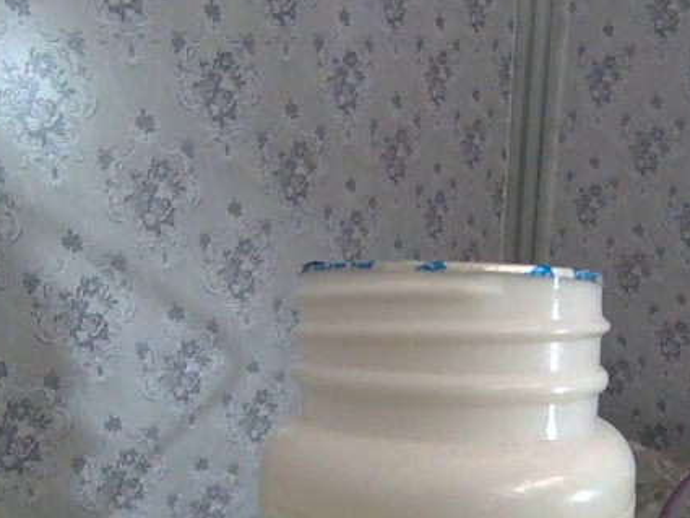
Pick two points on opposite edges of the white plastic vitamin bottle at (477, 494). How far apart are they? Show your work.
Physical size ≈ 3.9 cm
Edge pixels: (262, 494), (633, 494)
Apparent size = 633 − 262 = 371 px
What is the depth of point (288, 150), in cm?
49.0
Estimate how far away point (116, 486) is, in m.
0.454
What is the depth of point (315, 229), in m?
0.532
